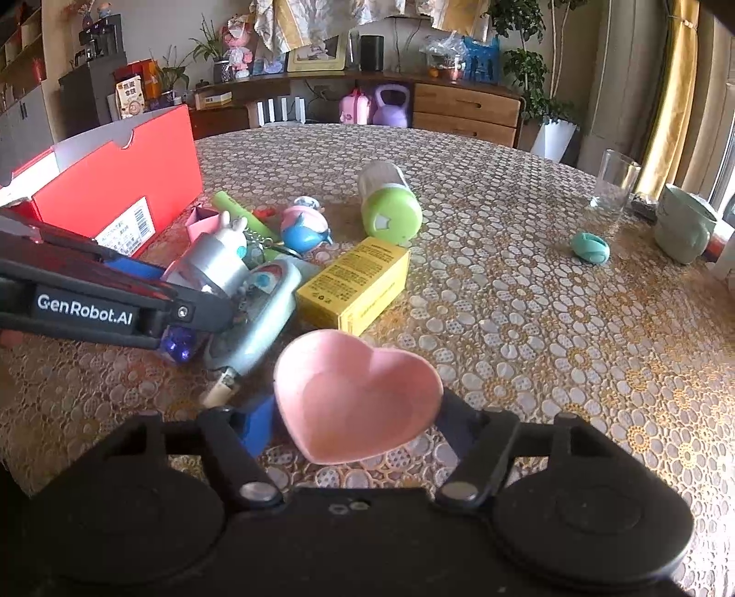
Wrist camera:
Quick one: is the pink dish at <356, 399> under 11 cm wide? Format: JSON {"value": true}
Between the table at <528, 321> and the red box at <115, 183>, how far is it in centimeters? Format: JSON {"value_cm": 33.3}
